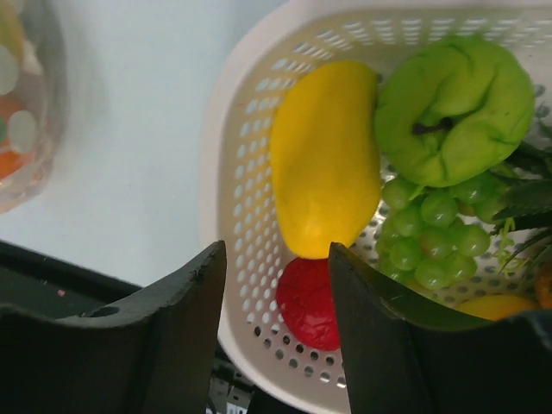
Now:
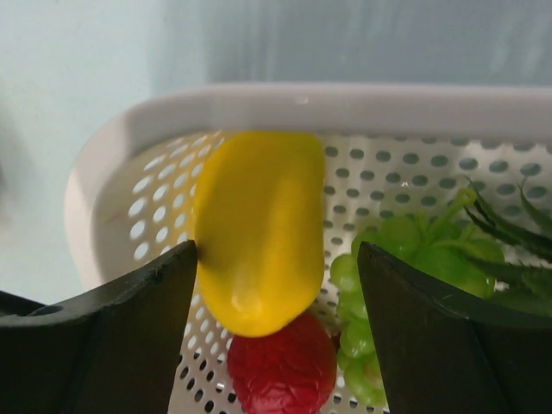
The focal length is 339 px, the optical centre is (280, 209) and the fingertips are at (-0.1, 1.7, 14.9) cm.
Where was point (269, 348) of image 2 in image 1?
[321, 271]
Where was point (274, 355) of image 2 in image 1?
[325, 277]
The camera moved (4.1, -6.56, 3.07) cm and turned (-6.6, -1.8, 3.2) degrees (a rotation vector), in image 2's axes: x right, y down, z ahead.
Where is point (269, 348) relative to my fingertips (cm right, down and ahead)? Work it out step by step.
Match in image 1: (321, 271)
Lens distortion: small
Corrected for the turn = (321, 271) rotated by (6.6, 1.8, -3.2) degrees = (333, 229)
Parallax in y = 229 - 348 = -119 px
Pixels from centre = 229 - 209 = 20 px
Depth = (focal length · move down - pixels from centre · move ahead) / parallax = (339 · (-6.56) - 20 · 3.07) / (-119) = (-2223.84 - 61.4) / (-119) = -2285.24 / (-119) = 19.2 cm
Right of the camera = (x - centre x) · depth / focal length = (269 - 280) · 19.2 / 339 = -0.6 cm
Down from the camera = (y - centre y) · depth / focal length = (348 - 209) · 19.2 / 339 = 7.9 cm
Offset = (right, down, depth) - fingertips = (-0.6, 7.9, 19.2) - (-0.1, 1.7, 14.9) = (-0.5, 6.2, 4.3) cm
Would closing now pinch that exact spot? no
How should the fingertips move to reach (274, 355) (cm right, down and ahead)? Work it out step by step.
Match in image 1: (325, 277)
Lens distortion: small
Corrected for the turn = (325, 277) rotated by (6.6, 1.8, -3.2) degrees = (338, 235)
Parallax in y = 235 - 355 = -120 px
Pixels from centre = 235 - 209 = 26 px
Depth = (focal length · move down - pixels from centre · move ahead) / parallax = (339 · (-6.56) - 26 · 3.07) / (-120) = (-2223.84 - 79.82) / (-120) = -2303.66 / (-120) = 19.2 cm
Right of the camera = (x - centre x) · depth / focal length = (274 - 280) · 19.2 / 339 = -0.3 cm
Down from the camera = (y - centre y) · depth / focal length = (355 - 209) · 19.2 / 339 = 8.3 cm
Offset = (right, down, depth) - fingertips = (-0.3, 8.3, 19.2) - (-0.1, 1.7, 14.9) = (-0.2, 6.6, 4.3) cm
Would closing now pinch that exact spot? no
